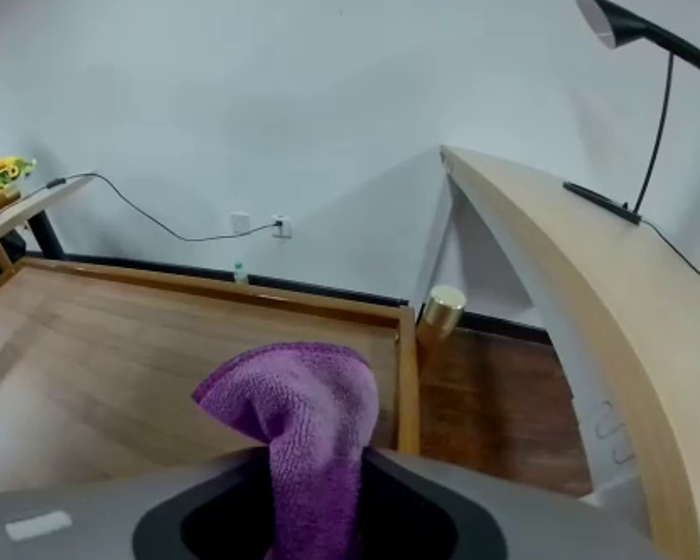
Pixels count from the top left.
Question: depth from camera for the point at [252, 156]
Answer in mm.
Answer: Roughly 857 mm.

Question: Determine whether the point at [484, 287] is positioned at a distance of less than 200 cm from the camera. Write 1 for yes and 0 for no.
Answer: 1

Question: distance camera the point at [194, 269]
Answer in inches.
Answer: Roughly 46.6 in.

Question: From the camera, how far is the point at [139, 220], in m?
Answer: 1.097 m, roughly.

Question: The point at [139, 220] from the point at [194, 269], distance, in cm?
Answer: approx 42.1 cm

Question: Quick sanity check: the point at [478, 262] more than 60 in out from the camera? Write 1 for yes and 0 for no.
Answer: 0

